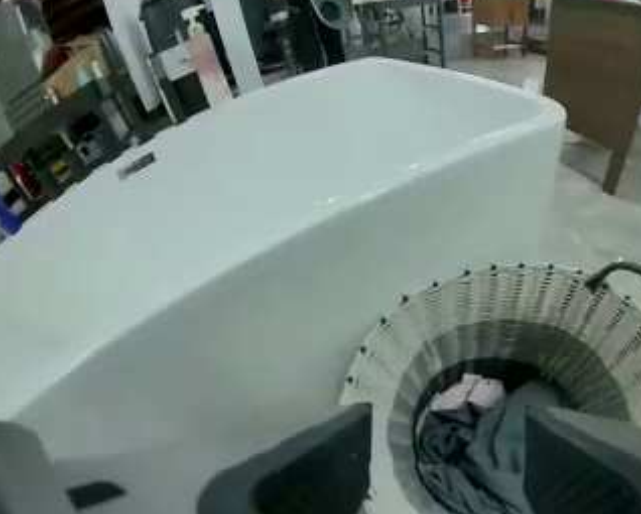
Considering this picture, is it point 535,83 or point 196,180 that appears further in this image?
point 535,83

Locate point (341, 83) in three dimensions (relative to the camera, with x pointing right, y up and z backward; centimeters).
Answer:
(3.2, 49.4, -83.0)

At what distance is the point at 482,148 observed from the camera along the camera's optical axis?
0.287m

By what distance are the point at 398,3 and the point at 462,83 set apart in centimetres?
276.4

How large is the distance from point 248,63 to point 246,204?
2.328m

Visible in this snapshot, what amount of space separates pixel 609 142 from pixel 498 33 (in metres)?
3.222

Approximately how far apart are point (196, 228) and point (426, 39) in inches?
130.57

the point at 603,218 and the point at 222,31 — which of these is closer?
the point at 603,218

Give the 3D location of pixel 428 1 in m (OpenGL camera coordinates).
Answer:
(0.801, 2.492, -2.324)

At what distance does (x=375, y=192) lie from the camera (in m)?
0.281

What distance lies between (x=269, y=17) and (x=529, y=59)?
9.519 feet

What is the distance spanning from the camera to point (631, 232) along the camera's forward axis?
70.7 centimetres

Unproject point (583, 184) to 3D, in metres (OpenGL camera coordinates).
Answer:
(1.097, 0.337, -0.956)

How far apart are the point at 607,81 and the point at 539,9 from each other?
18.112ft

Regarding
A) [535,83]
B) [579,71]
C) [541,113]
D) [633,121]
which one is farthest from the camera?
[535,83]

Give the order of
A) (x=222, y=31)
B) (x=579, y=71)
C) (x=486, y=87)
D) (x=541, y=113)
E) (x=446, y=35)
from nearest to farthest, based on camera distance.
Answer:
(x=541, y=113), (x=486, y=87), (x=579, y=71), (x=222, y=31), (x=446, y=35)

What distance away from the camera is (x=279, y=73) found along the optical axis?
2925 millimetres

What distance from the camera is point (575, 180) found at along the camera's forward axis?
989 millimetres

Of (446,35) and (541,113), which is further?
(446,35)

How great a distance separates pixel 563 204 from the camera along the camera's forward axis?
0.924m

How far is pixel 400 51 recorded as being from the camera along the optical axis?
2.852m

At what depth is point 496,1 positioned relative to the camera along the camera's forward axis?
2.362 m

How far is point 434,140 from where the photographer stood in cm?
64.3
